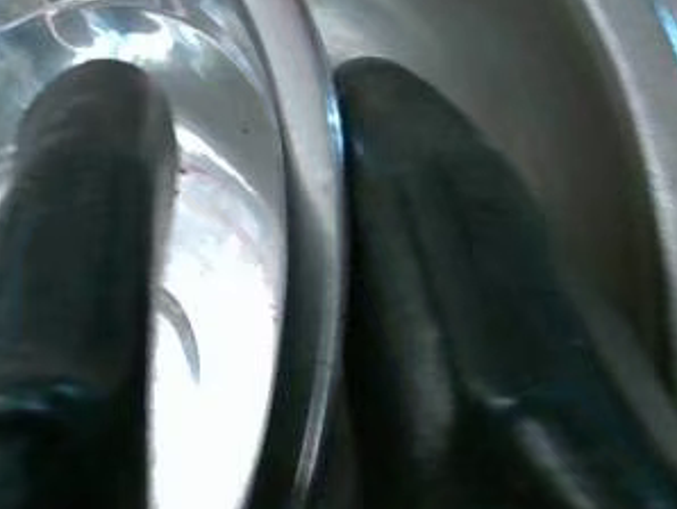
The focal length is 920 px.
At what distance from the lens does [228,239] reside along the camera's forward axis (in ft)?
0.469

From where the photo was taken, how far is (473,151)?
0.080 metres

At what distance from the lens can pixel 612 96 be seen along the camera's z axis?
108 mm

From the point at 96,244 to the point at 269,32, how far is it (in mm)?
36

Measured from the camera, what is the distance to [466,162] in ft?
0.253

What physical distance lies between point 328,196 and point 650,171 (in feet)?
0.141

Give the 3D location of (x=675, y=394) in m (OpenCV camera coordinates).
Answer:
(0.032, 0.013, 0.093)

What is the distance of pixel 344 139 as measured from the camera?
0.267 feet

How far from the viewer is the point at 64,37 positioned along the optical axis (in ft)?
0.463

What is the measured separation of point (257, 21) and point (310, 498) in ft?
0.157

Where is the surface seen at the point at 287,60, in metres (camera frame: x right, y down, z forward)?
(-0.005, -0.019, 0.087)

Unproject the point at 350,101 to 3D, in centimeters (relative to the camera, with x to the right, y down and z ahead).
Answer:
(0.1, -1.4, 8.5)

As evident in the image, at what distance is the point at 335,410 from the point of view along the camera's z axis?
72mm

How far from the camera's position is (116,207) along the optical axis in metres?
0.067

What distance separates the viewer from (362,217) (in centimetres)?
7.4
